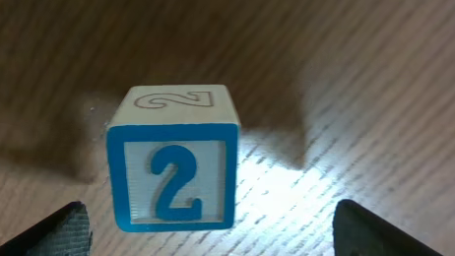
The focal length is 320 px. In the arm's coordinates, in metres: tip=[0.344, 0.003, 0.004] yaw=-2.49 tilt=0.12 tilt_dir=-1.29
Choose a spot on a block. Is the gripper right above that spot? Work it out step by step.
Block: pixel (173, 130)
Spot straight below the gripper: (204, 193)
Gap right in the image ≈ -0.008 m
Gap up in the image ≈ 0.036 m
Image right, in the arm's axes = (cos(yaw), sin(yaw)) = (cos(-2.49), sin(-2.49)) = (-0.795, -0.606)
Image up, in the arm's axes = (-sin(yaw), cos(yaw)) = (0.606, -0.795)
Move = gap right × image right + gap up × image up = -0.008 × (-0.795, -0.606) + 0.036 × (0.606, -0.795) = (0.028, -0.024) m
Target = tip + move = (0.344, 0.003) + (0.028, -0.024) = (0.372, -0.021) m
Length of the move = √(0.028² + (-0.024)²) = 0.037 m
Lined up (within 0.02 m)? 0.037 ≥ 0.02, so no
